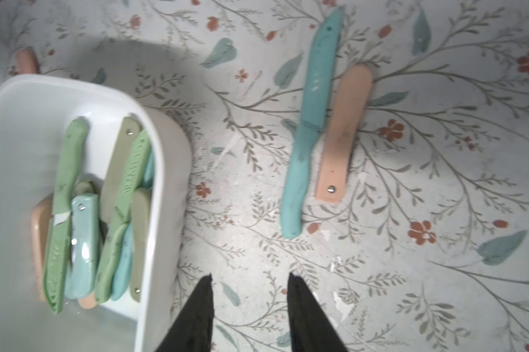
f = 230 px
[request] Is the teal knife at (312, 122) less than 70 mm away from the gripper tips or not? Write 1 for yes and 0 for no.
[reply] 0
[request] Is the peach folding knife at (342, 133) less than 59 mm away from the gripper tips or not? Write 1 for yes and 0 for no.
[reply] 0
